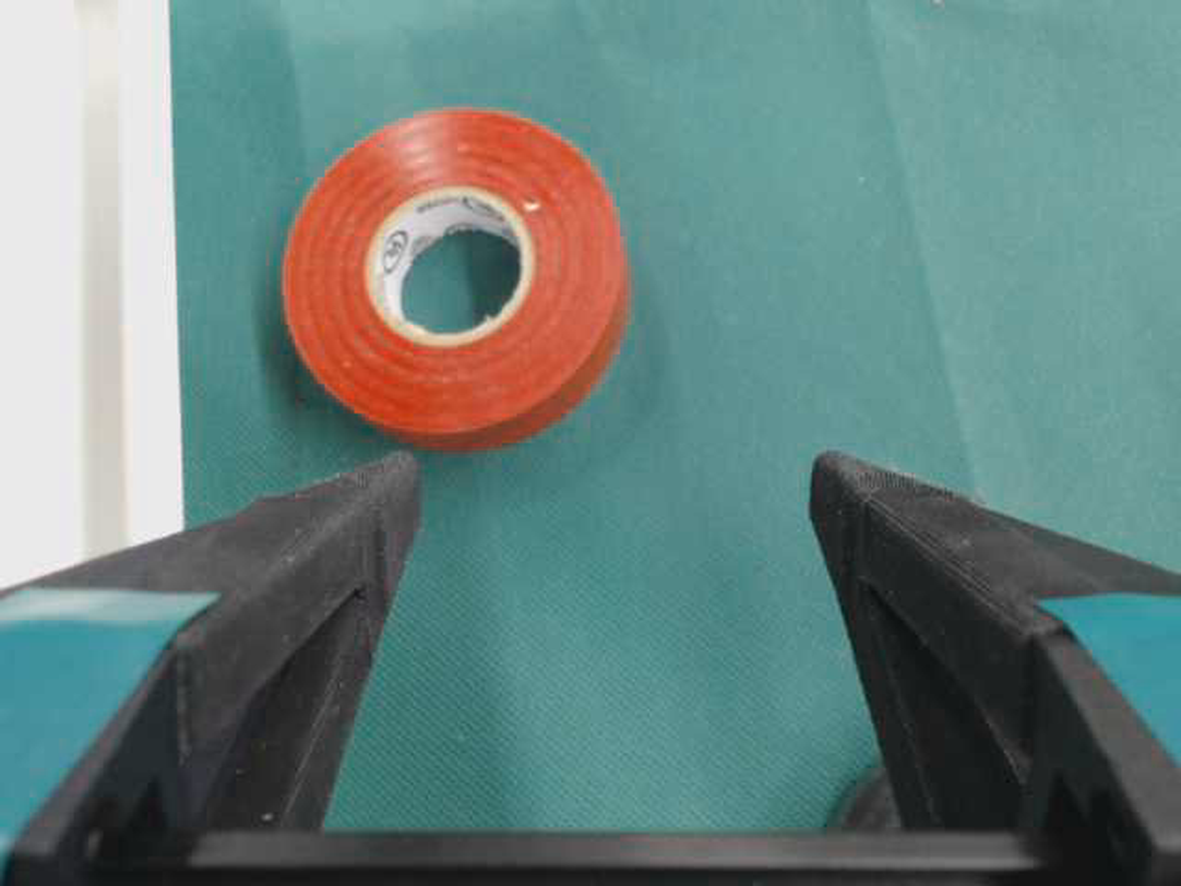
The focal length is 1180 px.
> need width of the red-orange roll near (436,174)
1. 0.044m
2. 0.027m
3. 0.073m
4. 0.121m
3
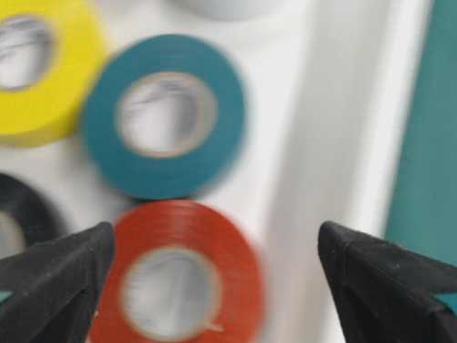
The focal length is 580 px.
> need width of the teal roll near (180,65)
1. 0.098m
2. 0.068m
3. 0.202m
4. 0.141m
2
